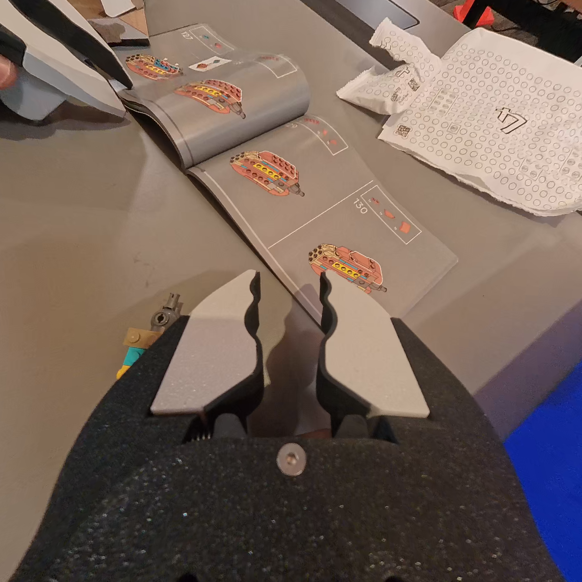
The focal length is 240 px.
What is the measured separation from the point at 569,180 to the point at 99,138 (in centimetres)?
40.3

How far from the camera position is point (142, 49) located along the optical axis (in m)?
0.233

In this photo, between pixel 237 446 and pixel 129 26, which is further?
pixel 129 26

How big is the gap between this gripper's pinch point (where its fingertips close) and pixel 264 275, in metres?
0.032

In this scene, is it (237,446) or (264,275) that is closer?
(237,446)

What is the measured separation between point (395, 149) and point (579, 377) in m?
0.226

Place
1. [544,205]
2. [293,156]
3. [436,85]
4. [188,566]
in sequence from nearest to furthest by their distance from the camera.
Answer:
1. [188,566]
2. [293,156]
3. [544,205]
4. [436,85]

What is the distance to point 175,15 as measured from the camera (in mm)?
263

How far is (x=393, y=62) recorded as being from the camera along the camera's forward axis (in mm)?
289

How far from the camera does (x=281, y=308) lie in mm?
164

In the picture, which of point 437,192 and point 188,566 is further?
point 437,192

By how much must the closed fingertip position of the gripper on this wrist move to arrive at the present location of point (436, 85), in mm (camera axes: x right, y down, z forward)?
(148, -199, 104)

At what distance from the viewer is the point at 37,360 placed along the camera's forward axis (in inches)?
5.27

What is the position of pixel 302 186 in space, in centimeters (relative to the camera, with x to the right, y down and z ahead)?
(0.9, -8.1, 18.9)

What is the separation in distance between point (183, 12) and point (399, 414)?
0.420 metres

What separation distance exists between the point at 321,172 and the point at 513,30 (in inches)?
134.24

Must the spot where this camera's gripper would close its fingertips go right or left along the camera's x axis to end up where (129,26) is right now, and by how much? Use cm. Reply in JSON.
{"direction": "left", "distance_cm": 14.4}

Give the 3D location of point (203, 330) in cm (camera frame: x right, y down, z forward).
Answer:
(-3.1, 1.4, 8.6)

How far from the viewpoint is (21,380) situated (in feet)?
0.426

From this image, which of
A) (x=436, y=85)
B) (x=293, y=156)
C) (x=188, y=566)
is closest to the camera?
(x=188, y=566)

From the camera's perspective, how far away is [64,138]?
0.188 meters

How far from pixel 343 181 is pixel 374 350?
6.44 inches

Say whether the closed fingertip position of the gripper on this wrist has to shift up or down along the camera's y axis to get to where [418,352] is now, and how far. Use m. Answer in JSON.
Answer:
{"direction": "down", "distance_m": 0.030}

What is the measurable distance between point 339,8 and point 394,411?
0.474 meters

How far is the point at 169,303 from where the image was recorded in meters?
0.146

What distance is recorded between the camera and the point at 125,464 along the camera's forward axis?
2.04 inches

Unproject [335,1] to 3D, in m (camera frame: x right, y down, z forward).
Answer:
(0.059, -0.381, 0.322)
